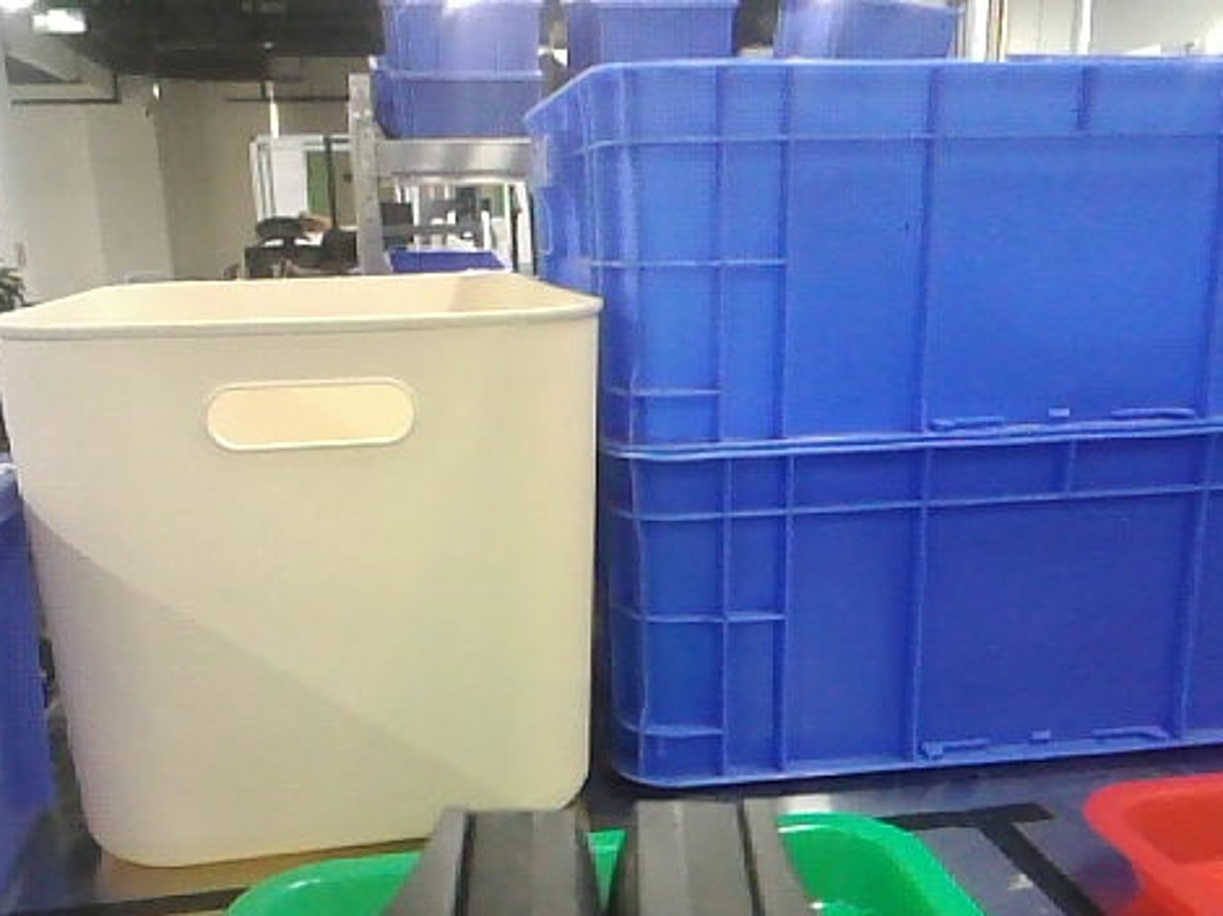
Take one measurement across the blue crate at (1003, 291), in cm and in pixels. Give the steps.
Physical size: about 15.2 cm
Opposite edges: (995, 66), (1009, 425)
Size in the image = sqrt((1009 - 995)^2 + (425 - 66)^2) = 359 px
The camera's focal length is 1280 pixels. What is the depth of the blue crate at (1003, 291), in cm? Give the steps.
Distance from the camera = focal length * physical size / size in the image = 1280 * 15.2 / 359 = 54.2 cm
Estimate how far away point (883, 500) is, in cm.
57.9
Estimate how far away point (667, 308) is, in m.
0.548
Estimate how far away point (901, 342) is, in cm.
56.6
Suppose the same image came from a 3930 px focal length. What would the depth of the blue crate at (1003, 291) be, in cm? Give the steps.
Distance from the camera = focal length * physical size / size in the image = 3930 * 15.2 / 359 = 166.4 cm
